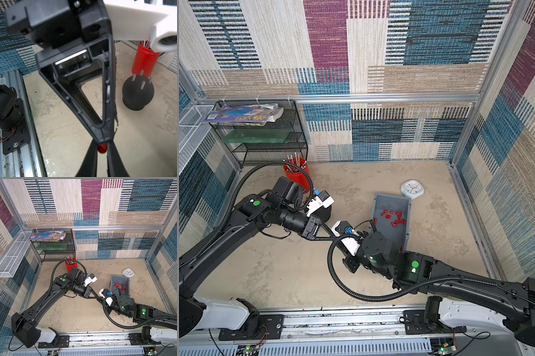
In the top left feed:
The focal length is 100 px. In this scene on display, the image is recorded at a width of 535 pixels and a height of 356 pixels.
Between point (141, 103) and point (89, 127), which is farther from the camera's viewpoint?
point (141, 103)

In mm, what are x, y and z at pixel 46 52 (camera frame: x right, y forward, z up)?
(-35, 92, 29)

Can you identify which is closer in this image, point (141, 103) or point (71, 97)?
point (71, 97)

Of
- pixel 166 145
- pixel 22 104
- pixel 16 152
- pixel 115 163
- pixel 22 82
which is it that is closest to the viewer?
pixel 115 163

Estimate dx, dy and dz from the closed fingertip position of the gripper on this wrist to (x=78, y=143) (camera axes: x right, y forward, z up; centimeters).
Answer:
(-4.5, 24.3, -11.8)

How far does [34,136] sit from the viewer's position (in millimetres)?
375

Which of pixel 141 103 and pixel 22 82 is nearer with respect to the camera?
pixel 141 103

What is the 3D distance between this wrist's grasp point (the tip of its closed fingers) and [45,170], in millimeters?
301

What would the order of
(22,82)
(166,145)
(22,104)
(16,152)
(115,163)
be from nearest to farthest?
(115,163) < (166,145) < (16,152) < (22,104) < (22,82)

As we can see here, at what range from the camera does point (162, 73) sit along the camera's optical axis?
1.672 feet

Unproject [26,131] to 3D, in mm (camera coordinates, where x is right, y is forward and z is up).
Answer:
(-206, 374, -137)

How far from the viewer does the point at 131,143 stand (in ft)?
1.039

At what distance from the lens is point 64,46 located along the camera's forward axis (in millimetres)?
88

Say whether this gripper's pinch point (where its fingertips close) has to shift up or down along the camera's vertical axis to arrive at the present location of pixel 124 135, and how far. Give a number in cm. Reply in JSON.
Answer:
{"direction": "down", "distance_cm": 10.3}

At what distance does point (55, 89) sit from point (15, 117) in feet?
1.188

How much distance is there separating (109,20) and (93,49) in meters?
0.023

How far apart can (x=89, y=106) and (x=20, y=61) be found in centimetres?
63.1

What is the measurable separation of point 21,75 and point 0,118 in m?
0.331

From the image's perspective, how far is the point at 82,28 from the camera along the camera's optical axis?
0.224ft

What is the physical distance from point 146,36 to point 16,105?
0.507m

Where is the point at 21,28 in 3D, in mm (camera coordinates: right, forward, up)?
(-43, 73, 37)

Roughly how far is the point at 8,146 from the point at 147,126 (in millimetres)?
466

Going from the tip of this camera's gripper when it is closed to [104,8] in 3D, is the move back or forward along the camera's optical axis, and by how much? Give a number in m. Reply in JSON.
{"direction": "back", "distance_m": 0.029}

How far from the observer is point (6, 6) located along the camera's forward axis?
17.90 inches

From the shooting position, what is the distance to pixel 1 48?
529 mm

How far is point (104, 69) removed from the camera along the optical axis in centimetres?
8.7

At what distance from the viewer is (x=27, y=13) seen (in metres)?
0.068
